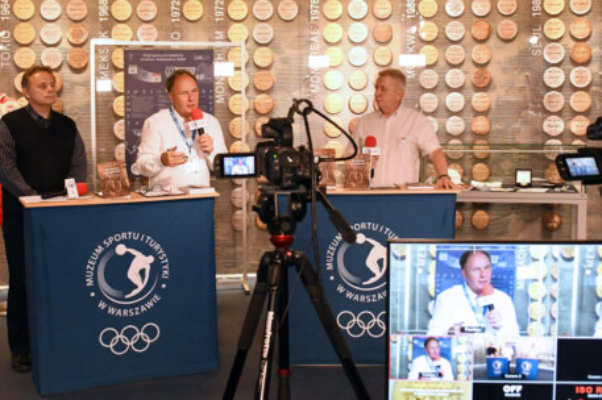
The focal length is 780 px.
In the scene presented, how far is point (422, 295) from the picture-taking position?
5.06ft

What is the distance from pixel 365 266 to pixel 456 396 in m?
2.35

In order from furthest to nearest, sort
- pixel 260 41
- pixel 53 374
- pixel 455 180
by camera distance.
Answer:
pixel 260 41 → pixel 455 180 → pixel 53 374

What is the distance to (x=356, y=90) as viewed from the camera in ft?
22.2

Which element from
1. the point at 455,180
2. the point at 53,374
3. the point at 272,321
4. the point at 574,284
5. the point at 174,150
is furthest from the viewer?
the point at 455,180

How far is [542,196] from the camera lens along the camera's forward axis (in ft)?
18.4

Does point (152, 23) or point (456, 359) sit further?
point (152, 23)

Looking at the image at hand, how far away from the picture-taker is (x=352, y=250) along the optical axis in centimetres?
389

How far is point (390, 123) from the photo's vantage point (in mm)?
4904

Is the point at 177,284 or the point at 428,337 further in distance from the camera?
the point at 177,284

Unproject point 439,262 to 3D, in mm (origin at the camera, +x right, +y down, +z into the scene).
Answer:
(277, 125, 1542)

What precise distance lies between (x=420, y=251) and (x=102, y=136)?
4.52m

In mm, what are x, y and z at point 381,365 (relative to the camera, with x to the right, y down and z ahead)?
(417, 857, 4014)

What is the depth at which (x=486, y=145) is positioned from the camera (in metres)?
5.70

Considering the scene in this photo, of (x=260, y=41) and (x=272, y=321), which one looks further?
(x=260, y=41)

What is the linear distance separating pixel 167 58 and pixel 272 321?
11.5ft

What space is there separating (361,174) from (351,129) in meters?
2.68

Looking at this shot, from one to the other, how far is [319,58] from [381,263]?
10.5 feet

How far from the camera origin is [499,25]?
6532 millimetres

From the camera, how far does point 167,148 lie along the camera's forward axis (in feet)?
15.7

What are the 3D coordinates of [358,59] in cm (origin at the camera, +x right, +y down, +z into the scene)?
(51, -122, 672)

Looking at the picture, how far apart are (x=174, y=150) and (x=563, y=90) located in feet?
12.1

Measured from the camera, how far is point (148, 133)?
15.6 feet
